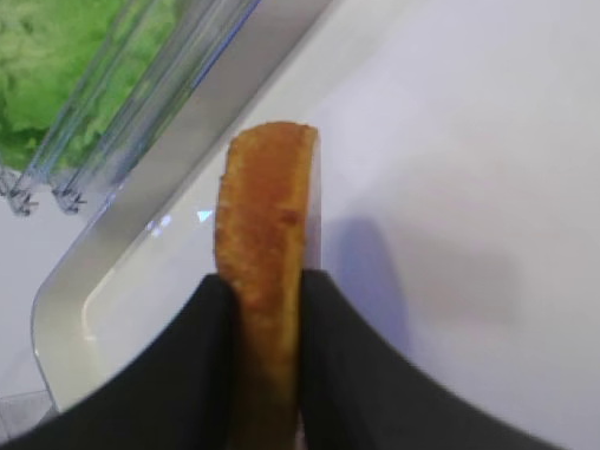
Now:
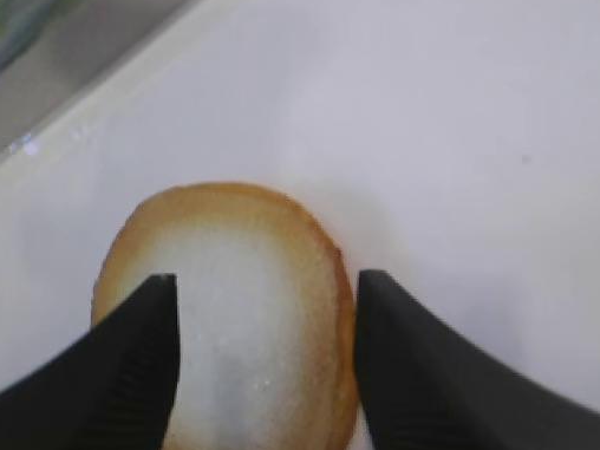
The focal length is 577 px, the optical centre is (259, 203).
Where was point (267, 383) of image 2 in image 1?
hidden
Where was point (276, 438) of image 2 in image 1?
out of view
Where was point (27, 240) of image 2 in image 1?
[177, 305]
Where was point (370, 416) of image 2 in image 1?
on the gripper
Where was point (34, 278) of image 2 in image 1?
hidden
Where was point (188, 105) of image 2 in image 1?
hidden
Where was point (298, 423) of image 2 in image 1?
hidden
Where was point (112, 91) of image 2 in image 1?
[222, 167]
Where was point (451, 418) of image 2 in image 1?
on the gripper
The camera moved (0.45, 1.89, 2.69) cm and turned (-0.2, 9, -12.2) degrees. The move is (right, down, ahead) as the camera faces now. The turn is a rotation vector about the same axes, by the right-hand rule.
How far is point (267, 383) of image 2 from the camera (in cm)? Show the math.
Match in image 1: hidden, so can't triangulate
Depth ≈ 16.3 cm
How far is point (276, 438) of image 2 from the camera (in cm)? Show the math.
Match in image 1: out of view, so can't triangulate
Depth ≈ 16.0 cm
